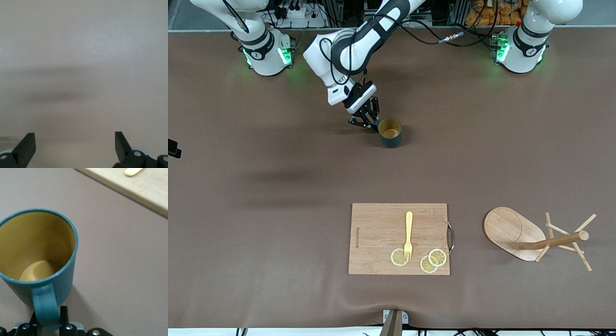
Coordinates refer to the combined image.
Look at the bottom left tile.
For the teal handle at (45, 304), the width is 18 mm.
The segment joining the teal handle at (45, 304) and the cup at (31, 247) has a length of 99 mm.
